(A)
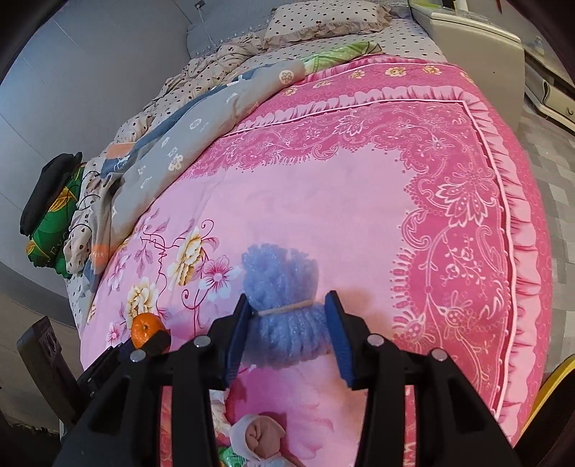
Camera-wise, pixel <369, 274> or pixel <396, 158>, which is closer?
Pixel <369, 274>, by the look of it.

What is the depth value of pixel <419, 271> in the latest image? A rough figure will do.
170 millimeters.

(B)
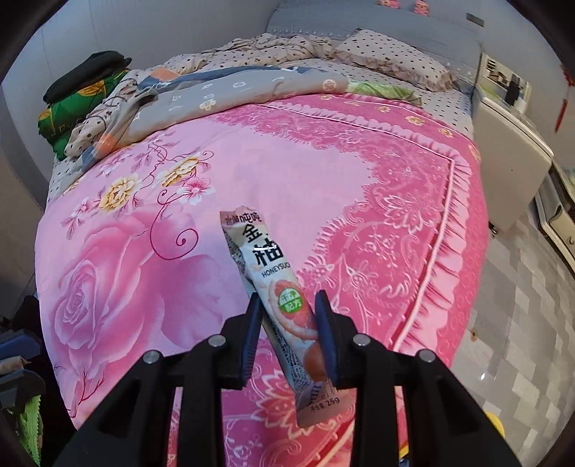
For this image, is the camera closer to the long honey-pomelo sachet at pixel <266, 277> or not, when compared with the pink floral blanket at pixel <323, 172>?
yes

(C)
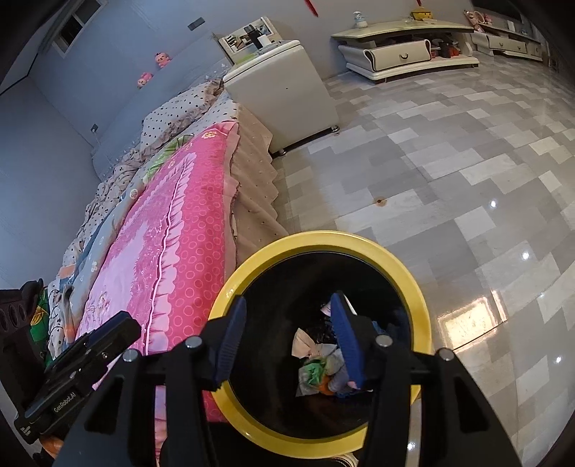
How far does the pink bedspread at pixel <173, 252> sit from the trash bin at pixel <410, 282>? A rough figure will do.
360 millimeters

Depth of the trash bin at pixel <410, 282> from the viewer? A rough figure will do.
Close to 197 millimeters.

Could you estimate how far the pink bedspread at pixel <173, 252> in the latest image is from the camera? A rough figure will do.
It's about 350 millimeters away.

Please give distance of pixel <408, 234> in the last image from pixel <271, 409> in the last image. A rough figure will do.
Roughly 679 millimeters in a straight line.

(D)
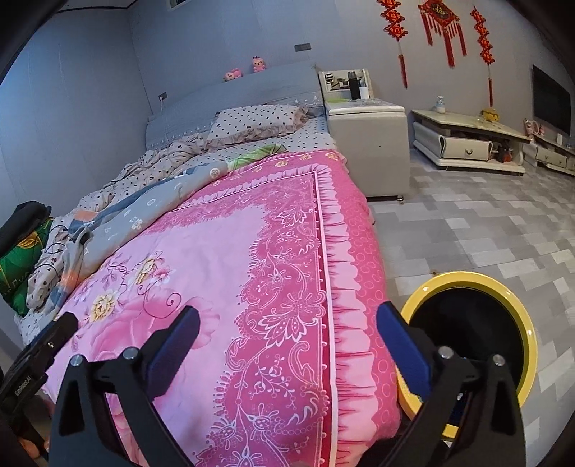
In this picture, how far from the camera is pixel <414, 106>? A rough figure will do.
Looks like 1712 millimeters.

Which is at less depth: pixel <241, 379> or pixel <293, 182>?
The closer one is pixel <241, 379>.

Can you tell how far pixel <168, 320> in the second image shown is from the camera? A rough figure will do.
196 millimeters, roughly.

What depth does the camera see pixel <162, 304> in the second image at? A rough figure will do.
Roughly 208 millimeters.

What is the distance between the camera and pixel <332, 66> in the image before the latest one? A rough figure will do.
Its depth is about 1656 millimeters.

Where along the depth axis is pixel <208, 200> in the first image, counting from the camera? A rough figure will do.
Estimated at 362 millimeters.

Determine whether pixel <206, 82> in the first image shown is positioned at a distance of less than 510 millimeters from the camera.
no

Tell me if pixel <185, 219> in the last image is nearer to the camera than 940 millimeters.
yes

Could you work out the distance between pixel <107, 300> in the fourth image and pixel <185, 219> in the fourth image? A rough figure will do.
About 330 millimeters.

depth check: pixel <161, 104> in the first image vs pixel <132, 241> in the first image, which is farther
Pixel <161, 104> in the first image is farther.

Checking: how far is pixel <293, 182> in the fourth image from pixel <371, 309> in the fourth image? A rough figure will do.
Estimated: 404 millimeters.

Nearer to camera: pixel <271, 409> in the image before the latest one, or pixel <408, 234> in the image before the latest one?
Pixel <271, 409> in the image before the latest one is in front.

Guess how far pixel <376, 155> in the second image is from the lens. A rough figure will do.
It's 328 millimeters away.

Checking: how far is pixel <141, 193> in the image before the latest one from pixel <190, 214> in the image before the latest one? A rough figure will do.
They're about 622 millimeters apart.

